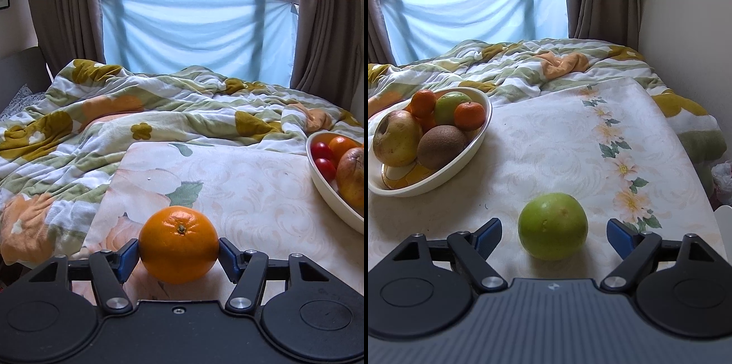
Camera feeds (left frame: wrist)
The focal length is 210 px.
How much distance separates the camera from the rumpled flowered blanket located at (95, 134), in mm?
The image puts the rumpled flowered blanket located at (95, 134) at a depth of 602 mm.

Please verify whether the lens is less than 74 mm from the cream oval bowl located at (327, 193).
no

Tell me the distance from the camera to point (134, 236). Use mm.
The estimated depth of point (134, 236) from the camera is 177 mm.

Quick one: depth of point (334, 177), in mm?
The camera's distance to point (334, 177) comes out to 198 mm.

